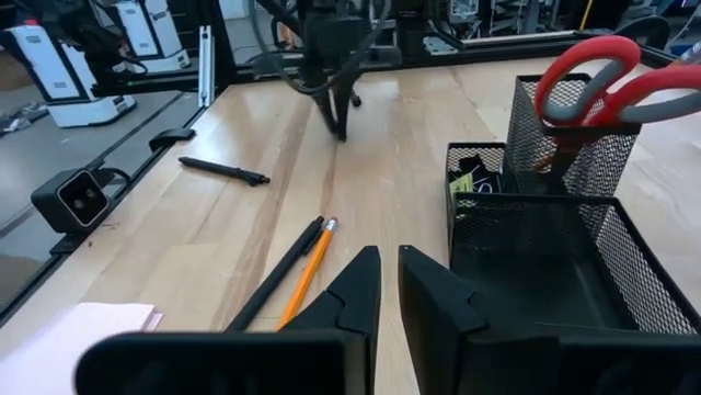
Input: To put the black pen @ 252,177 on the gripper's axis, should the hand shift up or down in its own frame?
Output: down
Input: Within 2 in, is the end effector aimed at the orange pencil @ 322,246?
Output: no
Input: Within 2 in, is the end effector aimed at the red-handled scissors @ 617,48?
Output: no
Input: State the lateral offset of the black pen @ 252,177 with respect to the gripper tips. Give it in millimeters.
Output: left 118 mm
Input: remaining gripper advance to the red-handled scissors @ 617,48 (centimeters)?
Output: 7.8 cm
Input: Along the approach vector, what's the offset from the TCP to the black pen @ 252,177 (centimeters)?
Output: 26.8 cm
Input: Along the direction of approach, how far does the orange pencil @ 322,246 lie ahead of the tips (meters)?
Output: 0.157 m
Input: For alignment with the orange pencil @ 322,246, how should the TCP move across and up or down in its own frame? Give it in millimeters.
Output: left 34 mm, down 80 mm
